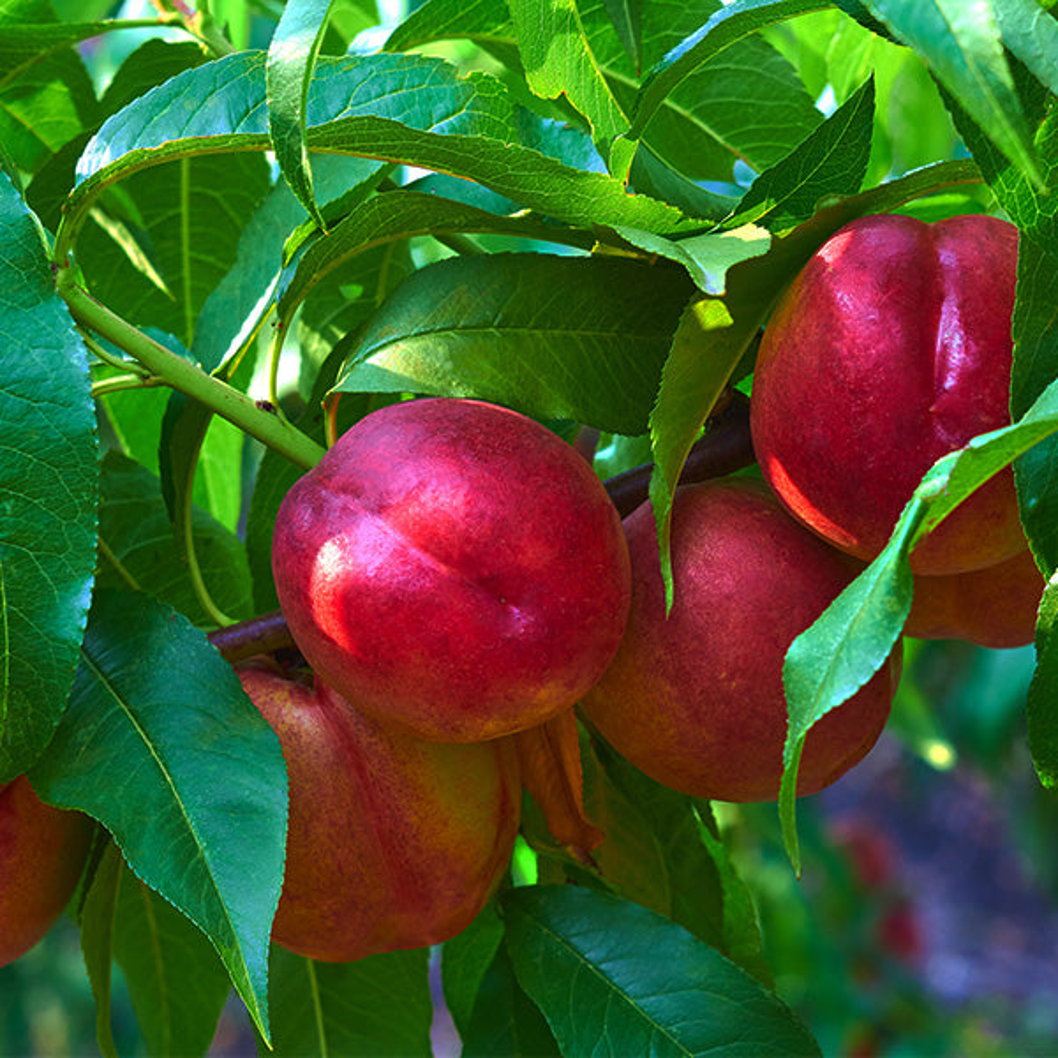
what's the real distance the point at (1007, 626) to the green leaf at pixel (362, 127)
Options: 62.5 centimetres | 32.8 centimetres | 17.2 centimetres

17.2 centimetres

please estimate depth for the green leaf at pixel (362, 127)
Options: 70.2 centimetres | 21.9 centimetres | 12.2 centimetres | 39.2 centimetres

39.2 centimetres

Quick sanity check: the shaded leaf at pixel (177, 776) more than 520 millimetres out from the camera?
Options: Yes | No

No

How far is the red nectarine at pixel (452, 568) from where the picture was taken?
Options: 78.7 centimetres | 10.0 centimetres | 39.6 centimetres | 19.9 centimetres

39.6 centimetres

